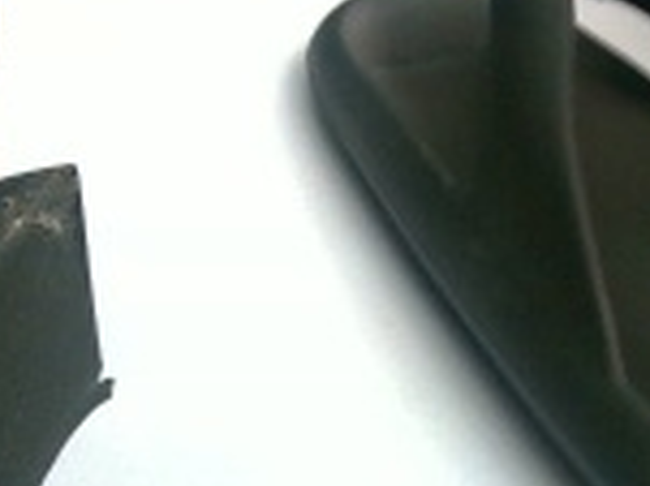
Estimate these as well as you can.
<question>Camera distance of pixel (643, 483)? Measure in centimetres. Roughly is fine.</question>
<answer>15 centimetres</answer>
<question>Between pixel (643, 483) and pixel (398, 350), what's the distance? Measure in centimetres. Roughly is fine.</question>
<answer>7 centimetres</answer>
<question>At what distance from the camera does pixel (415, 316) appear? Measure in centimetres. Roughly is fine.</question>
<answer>22 centimetres</answer>
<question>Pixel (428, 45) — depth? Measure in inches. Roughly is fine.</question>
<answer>11 inches</answer>
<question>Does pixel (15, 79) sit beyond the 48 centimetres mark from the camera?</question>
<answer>no</answer>
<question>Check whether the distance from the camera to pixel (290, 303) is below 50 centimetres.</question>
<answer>yes</answer>
